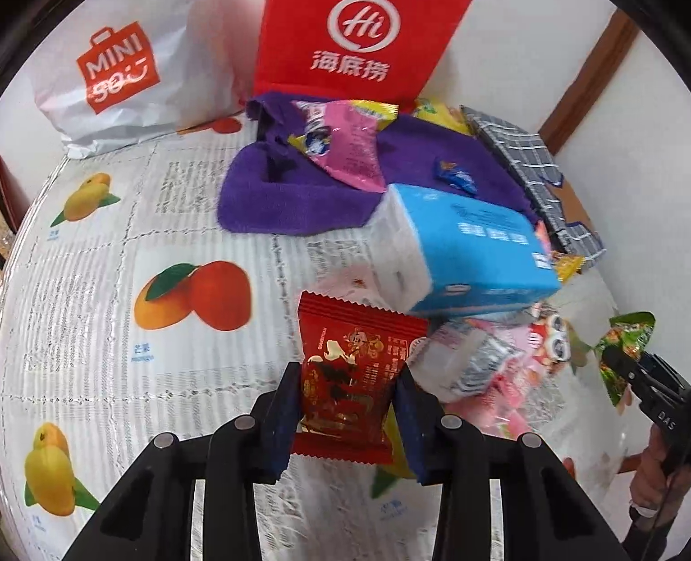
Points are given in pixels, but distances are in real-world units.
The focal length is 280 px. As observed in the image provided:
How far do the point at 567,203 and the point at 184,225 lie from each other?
617 millimetres

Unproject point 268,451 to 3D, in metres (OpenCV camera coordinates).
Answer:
(-0.021, 0.046, 0.063)

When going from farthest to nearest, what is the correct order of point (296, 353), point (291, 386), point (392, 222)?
point (392, 222), point (296, 353), point (291, 386)

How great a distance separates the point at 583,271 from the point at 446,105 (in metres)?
0.38

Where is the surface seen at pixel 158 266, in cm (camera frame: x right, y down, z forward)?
(-13.0, -1.2, 16.2)

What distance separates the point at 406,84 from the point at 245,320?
1.163ft

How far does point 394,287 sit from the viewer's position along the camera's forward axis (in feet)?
0.60

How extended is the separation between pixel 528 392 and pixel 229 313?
24.1 centimetres

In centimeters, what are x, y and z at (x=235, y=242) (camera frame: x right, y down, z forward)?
(-8.0, -2.9, 19.1)

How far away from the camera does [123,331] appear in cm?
13.2

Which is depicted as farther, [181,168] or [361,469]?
[181,168]

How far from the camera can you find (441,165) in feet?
1.05

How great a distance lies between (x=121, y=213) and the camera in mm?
175

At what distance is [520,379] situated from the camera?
15.9cm

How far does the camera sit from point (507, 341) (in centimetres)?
16.2

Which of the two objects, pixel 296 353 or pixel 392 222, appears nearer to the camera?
pixel 296 353

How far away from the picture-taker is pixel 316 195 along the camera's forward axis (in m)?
0.19

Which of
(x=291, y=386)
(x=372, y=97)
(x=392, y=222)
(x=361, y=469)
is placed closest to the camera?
(x=291, y=386)

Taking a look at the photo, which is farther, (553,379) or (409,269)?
(553,379)

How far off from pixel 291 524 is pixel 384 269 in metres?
0.17

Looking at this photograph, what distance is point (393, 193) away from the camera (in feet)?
0.59

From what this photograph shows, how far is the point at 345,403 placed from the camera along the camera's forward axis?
0.10 meters

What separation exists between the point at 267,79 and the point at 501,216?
30.4cm
